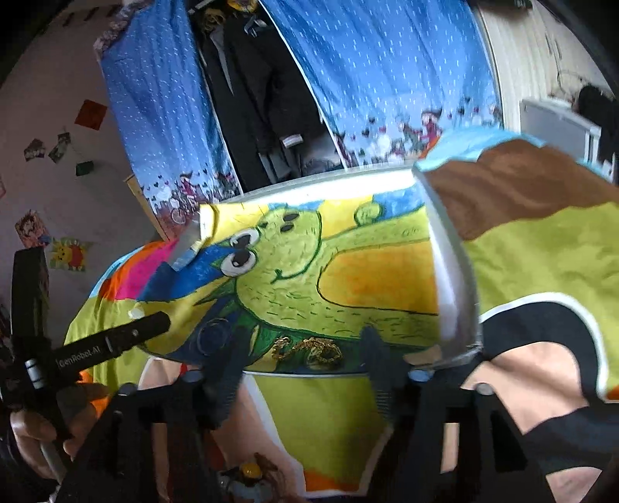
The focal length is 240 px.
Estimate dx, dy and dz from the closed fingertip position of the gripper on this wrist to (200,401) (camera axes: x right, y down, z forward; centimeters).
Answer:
(-3.5, 0.7, -6.6)

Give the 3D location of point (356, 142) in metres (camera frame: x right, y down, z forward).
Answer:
(0.174, -0.437, 0.720)

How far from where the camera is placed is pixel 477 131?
29.6cm

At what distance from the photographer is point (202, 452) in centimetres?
4.3

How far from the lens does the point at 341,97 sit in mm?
620

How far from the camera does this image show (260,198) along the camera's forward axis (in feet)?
1.13

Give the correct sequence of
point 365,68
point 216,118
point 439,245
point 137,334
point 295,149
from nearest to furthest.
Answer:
point 137,334 → point 439,245 → point 365,68 → point 216,118 → point 295,149

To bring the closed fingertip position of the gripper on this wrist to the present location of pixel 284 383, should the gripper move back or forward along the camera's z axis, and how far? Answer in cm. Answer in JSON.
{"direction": "forward", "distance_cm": 6.0}

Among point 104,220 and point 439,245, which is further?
point 104,220

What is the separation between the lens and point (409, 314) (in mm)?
182

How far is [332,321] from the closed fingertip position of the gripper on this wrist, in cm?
7.9

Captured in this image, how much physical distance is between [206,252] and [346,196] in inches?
8.83

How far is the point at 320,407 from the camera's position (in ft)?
0.56

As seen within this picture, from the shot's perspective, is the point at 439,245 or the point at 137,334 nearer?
the point at 137,334

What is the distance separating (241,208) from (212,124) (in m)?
0.67

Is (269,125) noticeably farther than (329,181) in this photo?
Yes

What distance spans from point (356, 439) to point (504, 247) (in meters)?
0.22

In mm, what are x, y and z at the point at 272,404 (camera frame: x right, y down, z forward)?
(-28, 118, 182)

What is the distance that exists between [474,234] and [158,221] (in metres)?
1.35

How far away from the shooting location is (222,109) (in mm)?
719

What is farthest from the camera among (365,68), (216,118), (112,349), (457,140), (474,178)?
(216,118)

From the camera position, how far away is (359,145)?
2.390ft

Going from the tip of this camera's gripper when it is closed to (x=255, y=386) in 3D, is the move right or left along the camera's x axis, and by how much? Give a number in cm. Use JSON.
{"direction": "left", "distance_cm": 4.7}

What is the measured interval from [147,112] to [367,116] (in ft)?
3.22

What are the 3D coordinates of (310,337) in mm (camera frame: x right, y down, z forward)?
(4, 59, 200)

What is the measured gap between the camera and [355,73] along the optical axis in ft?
1.85

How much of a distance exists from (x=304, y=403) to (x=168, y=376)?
0.619 feet
